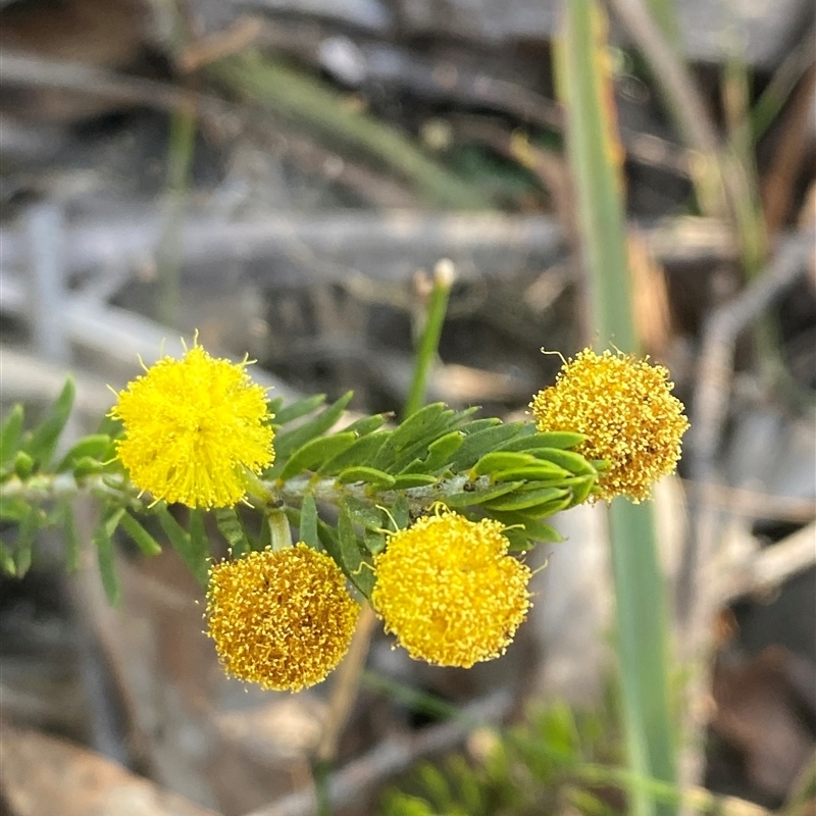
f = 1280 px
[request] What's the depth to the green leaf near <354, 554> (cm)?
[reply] I'd estimate 6.9 centimeters.
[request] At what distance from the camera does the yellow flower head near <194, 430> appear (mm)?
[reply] Roughly 65 millimeters from the viewpoint.
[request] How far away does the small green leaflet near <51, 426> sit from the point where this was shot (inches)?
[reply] That's 3.5 inches.
